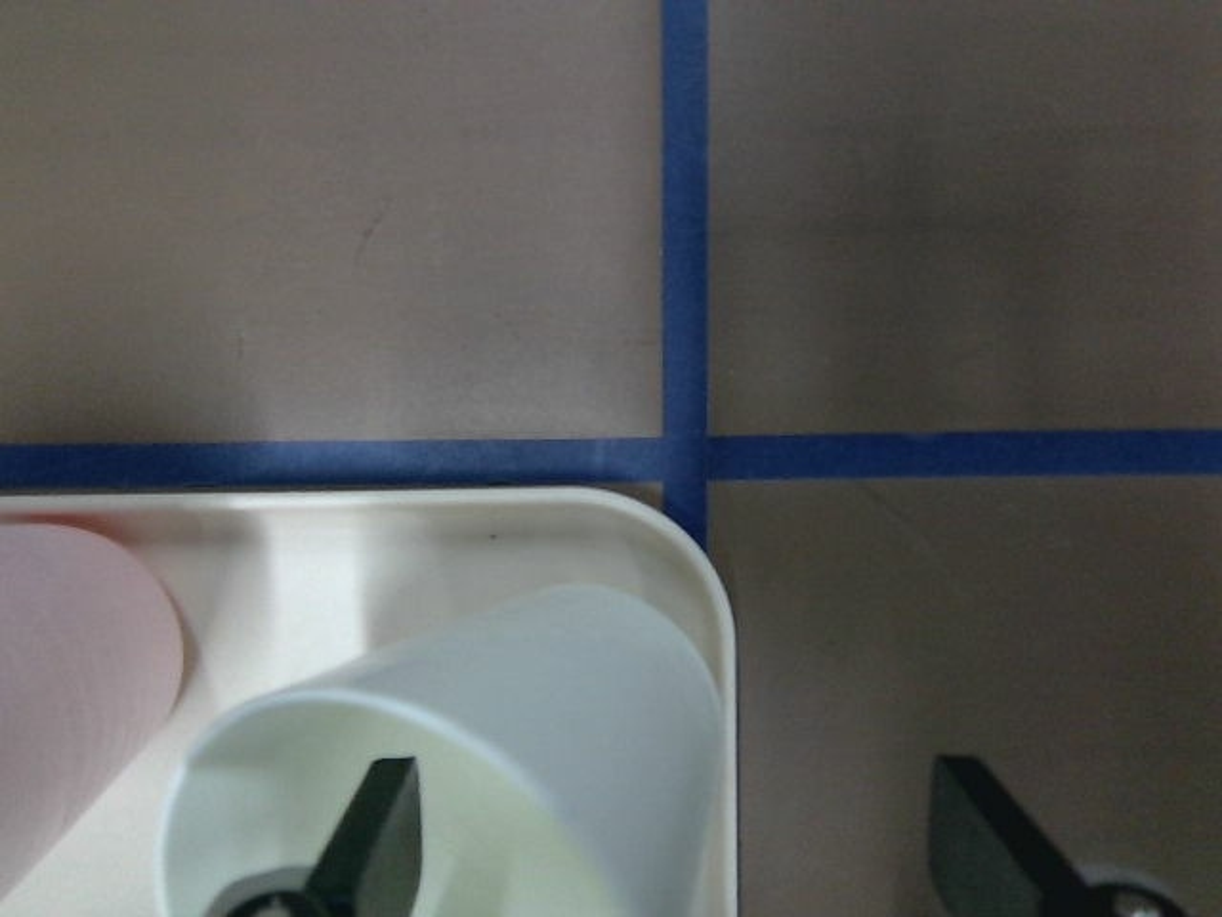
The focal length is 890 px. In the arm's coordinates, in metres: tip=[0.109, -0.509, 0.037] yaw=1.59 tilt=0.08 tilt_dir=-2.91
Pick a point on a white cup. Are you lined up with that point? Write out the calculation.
White cup: pixel (518, 709)
Where the gripper would land: (681, 757)
Gap right in the picture ≈ -0.029 m
Gap up in the picture ≈ 0.016 m
Picture right, in the arm's axes = (cos(yaw), sin(yaw)) = (cos(1.59), sin(1.59)) = (-0.019, 1.000)
Picture up, in the arm's axes = (-sin(yaw), cos(yaw)) = (-1.000, -0.019)
Move = gap right · picture right + gap up · picture up = -0.029 · (-0.019, 1.000) + 0.016 · (-1.000, -0.019) = (-0.015, -0.029) m
Target = tip + move = (0.109, -0.509) + (-0.015, -0.029) = (0.094, -0.538) m
Distance to move = √((-0.015)² + (-0.029)²) = 0.033 m
Lined up (within 0.02 m)? 0.033 ≥ 0.02, so no
